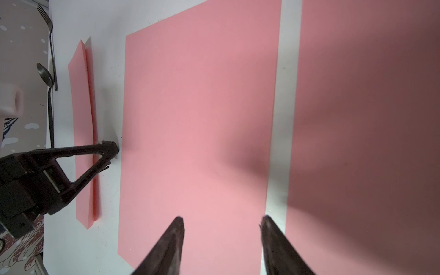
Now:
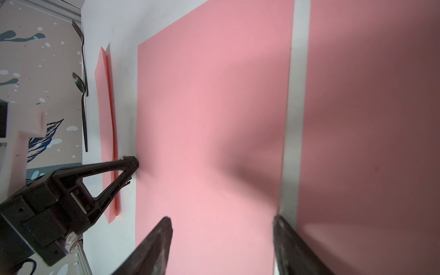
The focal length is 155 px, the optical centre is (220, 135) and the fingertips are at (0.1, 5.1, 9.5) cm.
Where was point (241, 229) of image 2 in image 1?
[234, 224]
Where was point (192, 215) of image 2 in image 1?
[186, 212]
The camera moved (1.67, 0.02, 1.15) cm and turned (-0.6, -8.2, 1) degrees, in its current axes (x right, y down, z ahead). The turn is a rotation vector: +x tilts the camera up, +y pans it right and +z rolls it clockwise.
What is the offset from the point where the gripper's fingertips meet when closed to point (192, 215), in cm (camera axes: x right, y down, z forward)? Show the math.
In image 1: (186, 212)
Lens distortion: small
Without the rotation = (186, 212) rotated by (0.6, 8.2, -1) degrees = (210, 209)
Shift in x = 210 - 192 = 18 px
Pixels from centre = 210 - 220 = -10 px
Depth = (focal length · move right - pixels from centre · move ahead) / shift = (155 · 1.67 - (-10) · 1.15) / 18 = (258.85 - (-11.5)) / 18 = 270.35 / 18 = 15.0 cm
Right of the camera ≈ -2.8 cm
Down from the camera ≈ 7.2 cm
Offset = (right, down, depth) - fingertips = (-2.8, 7.2, 15.0) - (0.1, 5.1, 9.5) = (-2.9, 2.1, 5.5) cm
Is that point where the fingertips would close? no
